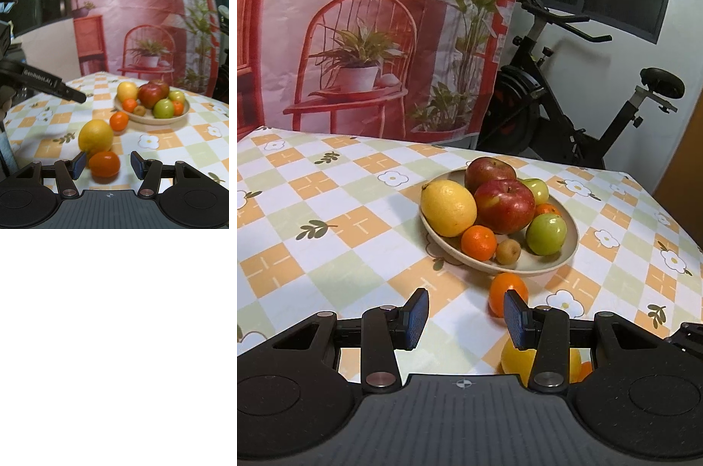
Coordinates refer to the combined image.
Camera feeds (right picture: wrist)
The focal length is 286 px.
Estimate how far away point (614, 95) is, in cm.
119.8
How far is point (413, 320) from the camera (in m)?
0.108
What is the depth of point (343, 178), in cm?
36.9
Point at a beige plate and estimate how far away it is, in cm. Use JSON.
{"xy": [569, 254], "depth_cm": 30.5}
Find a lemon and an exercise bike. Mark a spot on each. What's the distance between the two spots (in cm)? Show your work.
Lemon: pixel (448, 208), depth ≈ 28.0 cm
Exercise bike: pixel (569, 122), depth ≈ 105.8 cm
Gap in the image plane ≈ 60.9 cm
Depth gap = 105.8 − 28.0 = 77.8 cm
Distance = √(gap in the image plane² + depth gap²) = √(60.9² + 77.8²) = 98.8 cm
